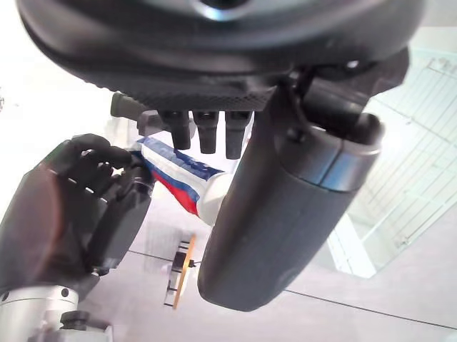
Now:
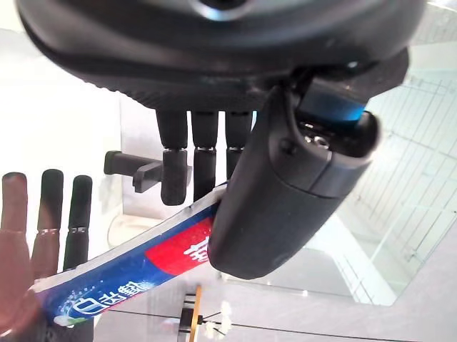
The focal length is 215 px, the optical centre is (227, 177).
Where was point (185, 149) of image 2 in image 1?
moved
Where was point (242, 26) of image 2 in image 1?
on the gripper
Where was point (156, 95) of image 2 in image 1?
on the gripper
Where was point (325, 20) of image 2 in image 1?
on the gripper
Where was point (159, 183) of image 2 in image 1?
moved
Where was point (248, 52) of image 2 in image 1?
on the gripper
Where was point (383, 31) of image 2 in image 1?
on the gripper
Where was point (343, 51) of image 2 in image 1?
on the gripper
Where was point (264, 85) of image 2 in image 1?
on the gripper
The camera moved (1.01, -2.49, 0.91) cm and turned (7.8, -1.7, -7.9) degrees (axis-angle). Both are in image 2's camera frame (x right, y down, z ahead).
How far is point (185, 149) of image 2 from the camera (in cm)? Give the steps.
In image 1: it moved, so can't triangulate
Depth by eye ≈ 5.4 cm
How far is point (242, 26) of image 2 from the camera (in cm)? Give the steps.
In image 1: it moves with the camera, so can't triangulate
Depth by eye ≈ 3.9 cm
